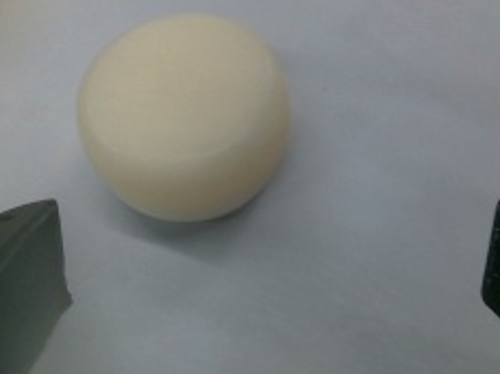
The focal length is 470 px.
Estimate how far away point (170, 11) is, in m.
0.205
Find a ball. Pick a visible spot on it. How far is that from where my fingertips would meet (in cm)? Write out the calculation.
Where the fingertips would meet: at (267, 216), depth ≈ 11.2 cm
Ball: at (183, 114), depth ≈ 13.6 cm
Ahead = object depth - fingertip depth = 13.6 - 11.2 = 2.4 cm
Right of the fingertips ≈ -2.2 cm
Down from the fingertips ≈ -2.8 cm
Straight-line distance = √(ahead² + right² + down²) = √(2.4² + (-2.2)² + (-2.8)²) = 4.3 cm
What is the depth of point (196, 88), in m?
0.139
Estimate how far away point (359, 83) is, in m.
0.181
